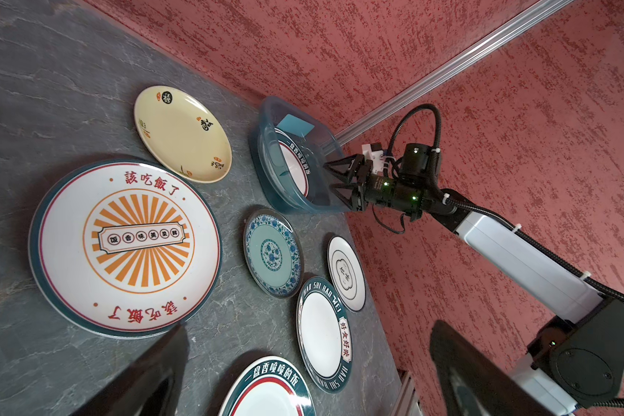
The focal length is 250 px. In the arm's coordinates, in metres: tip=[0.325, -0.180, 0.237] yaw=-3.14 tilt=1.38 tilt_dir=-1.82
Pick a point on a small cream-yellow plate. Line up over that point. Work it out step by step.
Small cream-yellow plate: pixel (181, 133)
Spot straight below the gripper: (73, 402)
Offset right in the picture ≈ -0.035 m, after correcting for the viewing angle (in raw pixels, the point is right of the landing spot)
Offset up in the picture ≈ 0.306 m
Picture right, in the arm's axes = (cos(yaw), sin(yaw)) = (cos(-3.14), sin(-3.14)) = (-1.000, -0.002)
Picture up, in the arm's axes = (-sin(yaw), cos(yaw)) = (0.002, -1.000)
Move = offset right × picture right + offset up × picture up = -0.035 × (-1.000, -0.002) + 0.306 × (0.002, -1.000) = (0.036, -0.306) m
Target = tip + move = (0.325, -0.180) + (0.036, -0.306) = (0.361, -0.486) m
Length of the move = √(0.036² + (-0.306)²) = 0.308 m
Already lined up (within 0.02 m)? 0.308 ≥ 0.02, so no
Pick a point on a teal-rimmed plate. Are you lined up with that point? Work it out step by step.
Teal-rimmed plate: pixel (323, 322)
Spot straight below the gripper: (73, 402)
Offset right in the picture ≈ 0.342 m
Offset up in the picture ≈ 0.148 m
Picture right, in the arm's axes = (cos(yaw), sin(yaw)) = (cos(-3.14), sin(-3.14)) = (-1.000, -0.002)
Picture up, in the arm's axes = (-sin(yaw), cos(yaw)) = (0.002, -1.000)
Move = offset right × picture right + offset up × picture up = 0.342 × (-1.000, -0.002) + 0.148 × (0.002, -1.000) = (-0.342, -0.149) m
Target = tip + move = (0.325, -0.180) + (-0.342, -0.149) = (-0.017, -0.329) m
Length of the move = √((-0.342)² + (-0.149)²) = 0.373 m
Lined up (within 0.02 m)? 0.373 ≥ 0.02, so no
